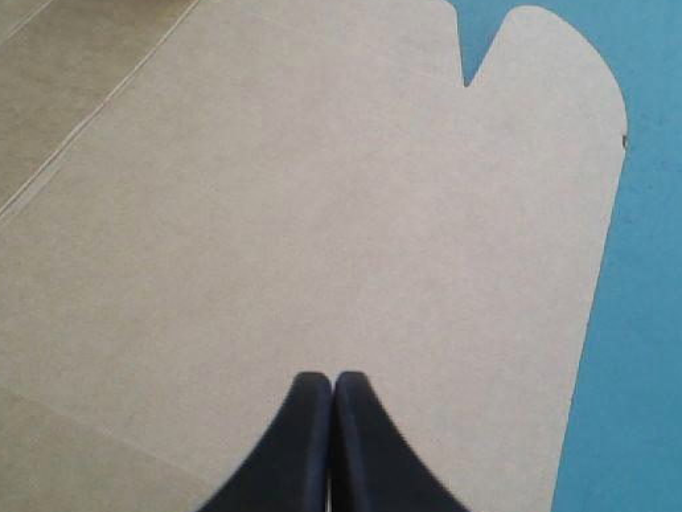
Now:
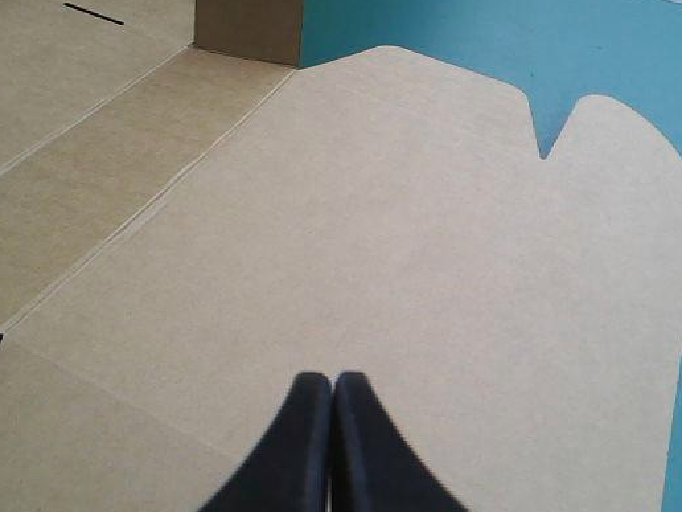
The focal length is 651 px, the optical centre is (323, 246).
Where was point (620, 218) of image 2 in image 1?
[543, 149]
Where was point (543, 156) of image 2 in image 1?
[467, 83]
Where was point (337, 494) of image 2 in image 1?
on the gripper
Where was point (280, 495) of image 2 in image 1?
on the gripper
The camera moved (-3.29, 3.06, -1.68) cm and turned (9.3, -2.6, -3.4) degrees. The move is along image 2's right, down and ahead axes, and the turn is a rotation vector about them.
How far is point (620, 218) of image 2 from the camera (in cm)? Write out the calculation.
Same point in image 1: (543, 149)
Lens distortion: small
Without the rotation = (543, 149) rotated by (-9.3, 2.6, 3.4) degrees = (577, 269)
Shift in y = 269 - 218 = 51 px
Pixels from centre = 269 - 246 = 23 px
Depth = (focal length × move down - pixels from centre × move ahead) / shift = (651 × 3.06 - 23 × (-1.68)) / 51 = (1992.06 - (-38.64)) / 51 = 2030.7 / 51 = 39.8 cm
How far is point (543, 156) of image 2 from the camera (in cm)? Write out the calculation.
Same point in image 1: (467, 83)
Lens distortion: small
Without the rotation = (467, 83) rotated by (-9.3, 2.6, 3.4) degrees = (500, 200)
Shift in y = 200 - 156 = 44 px
Pixels from centre = 200 - 246 = -46 px
Depth = (focal length × move down - pixels from centre × move ahead) / shift = (651 × 3.06 - (-46) × (-1.68)) / 44 = (1992.06 - 77.28) / 44 = 1914.78 / 44 = 43.5 cm
